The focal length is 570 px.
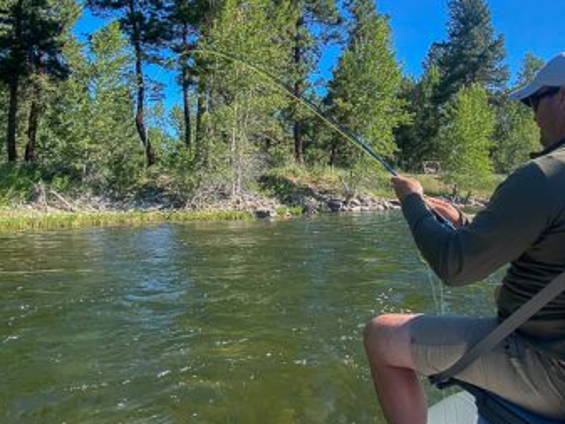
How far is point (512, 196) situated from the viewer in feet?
6.34

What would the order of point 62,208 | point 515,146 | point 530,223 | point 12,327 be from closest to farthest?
point 530,223
point 12,327
point 62,208
point 515,146

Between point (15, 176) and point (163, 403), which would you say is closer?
point (163, 403)

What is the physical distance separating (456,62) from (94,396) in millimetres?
51087

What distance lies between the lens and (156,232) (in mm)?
17653

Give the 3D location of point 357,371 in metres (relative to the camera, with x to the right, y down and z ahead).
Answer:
(0.68, 1.36, 5.06)

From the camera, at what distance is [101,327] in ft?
21.6

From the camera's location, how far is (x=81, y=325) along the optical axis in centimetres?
667

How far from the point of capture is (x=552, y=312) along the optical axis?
2.00m

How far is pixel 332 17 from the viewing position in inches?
1452

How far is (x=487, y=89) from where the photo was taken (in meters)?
51.6

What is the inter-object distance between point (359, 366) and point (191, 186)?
844 inches

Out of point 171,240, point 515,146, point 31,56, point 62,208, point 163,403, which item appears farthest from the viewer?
point 515,146

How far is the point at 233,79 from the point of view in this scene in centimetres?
2626

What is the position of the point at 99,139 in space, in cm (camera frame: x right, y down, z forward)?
(-791, -327, 2560)

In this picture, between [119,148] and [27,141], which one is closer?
[119,148]

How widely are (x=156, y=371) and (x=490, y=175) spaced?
39.5m

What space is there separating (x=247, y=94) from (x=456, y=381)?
25.2 metres

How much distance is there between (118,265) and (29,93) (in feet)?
72.8

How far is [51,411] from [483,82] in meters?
52.5

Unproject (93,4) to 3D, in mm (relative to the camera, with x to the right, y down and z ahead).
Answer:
(-10570, -11788, 31938)

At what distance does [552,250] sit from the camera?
195 centimetres

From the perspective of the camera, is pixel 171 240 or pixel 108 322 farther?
pixel 171 240
